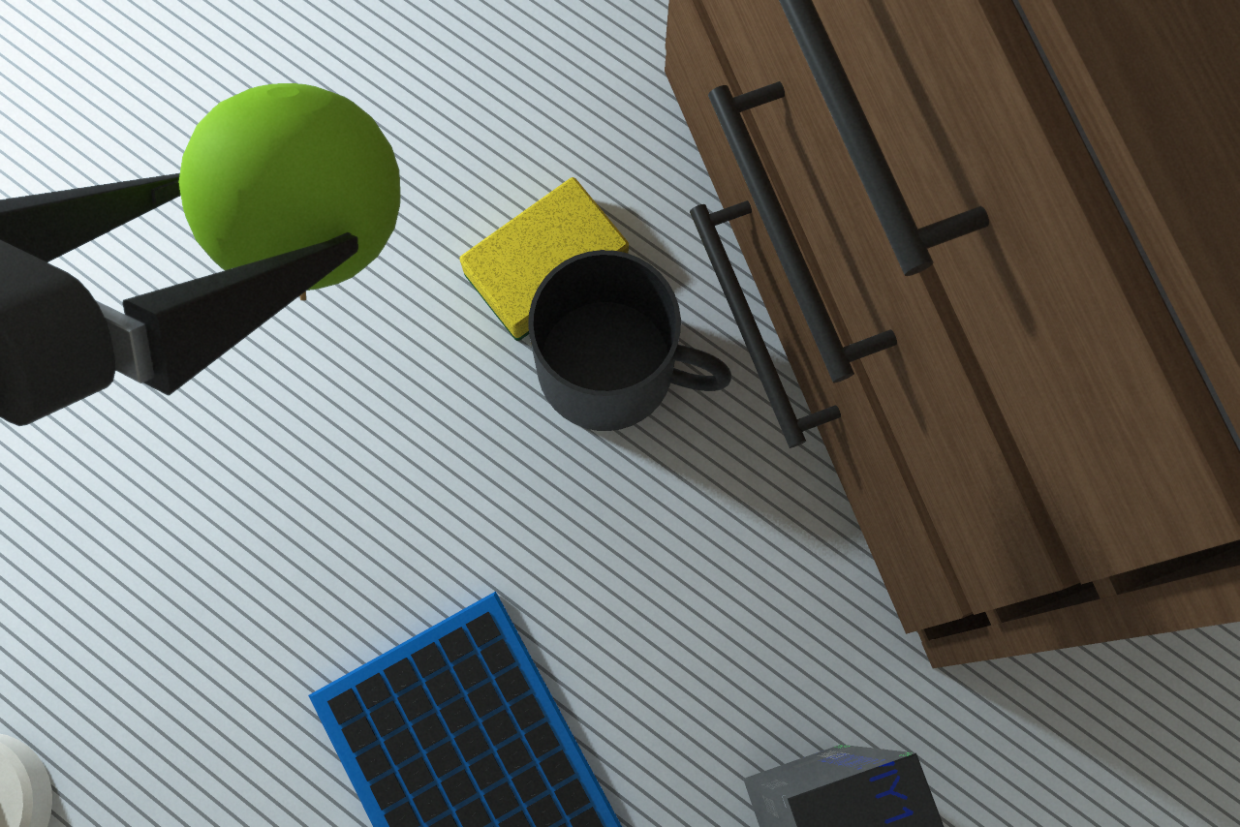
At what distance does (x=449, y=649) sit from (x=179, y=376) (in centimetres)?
42.0

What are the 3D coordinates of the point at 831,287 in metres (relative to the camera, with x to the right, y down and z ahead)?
(0.112, -0.067, 0.679)

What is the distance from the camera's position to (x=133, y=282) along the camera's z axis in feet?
2.824

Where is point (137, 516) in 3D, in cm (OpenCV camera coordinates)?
(-31.0, 6.6, 82.4)

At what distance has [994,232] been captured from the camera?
1.509ft

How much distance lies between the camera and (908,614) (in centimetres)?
77.0

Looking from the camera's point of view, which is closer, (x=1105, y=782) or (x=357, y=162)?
(x=357, y=162)

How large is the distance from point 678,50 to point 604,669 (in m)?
0.395

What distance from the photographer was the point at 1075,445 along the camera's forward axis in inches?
18.03

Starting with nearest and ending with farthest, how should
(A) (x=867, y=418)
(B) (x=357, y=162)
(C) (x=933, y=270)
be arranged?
(B) (x=357, y=162) < (C) (x=933, y=270) < (A) (x=867, y=418)

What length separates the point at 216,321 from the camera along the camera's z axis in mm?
410

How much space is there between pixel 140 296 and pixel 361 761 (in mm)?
451

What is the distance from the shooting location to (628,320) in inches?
33.60

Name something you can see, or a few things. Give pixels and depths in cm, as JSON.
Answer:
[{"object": "mug", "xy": [611, 341], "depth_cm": 85.0}]

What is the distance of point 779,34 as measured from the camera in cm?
61.3

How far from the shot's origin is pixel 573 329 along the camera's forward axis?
33.53 inches

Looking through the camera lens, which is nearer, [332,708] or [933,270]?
[933,270]

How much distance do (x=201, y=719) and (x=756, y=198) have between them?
471 mm
